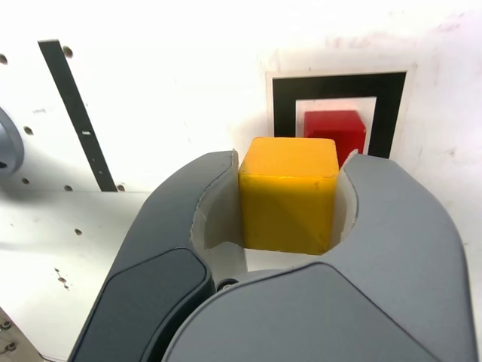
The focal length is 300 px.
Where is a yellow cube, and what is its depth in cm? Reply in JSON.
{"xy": [288, 175], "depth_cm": 11.3}
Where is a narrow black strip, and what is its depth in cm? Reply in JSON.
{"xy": [50, 48], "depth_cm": 24.1}
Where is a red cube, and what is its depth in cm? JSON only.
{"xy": [340, 126], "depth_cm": 20.9}
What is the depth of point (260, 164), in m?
0.123
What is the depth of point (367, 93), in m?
0.224
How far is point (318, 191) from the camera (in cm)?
11.1
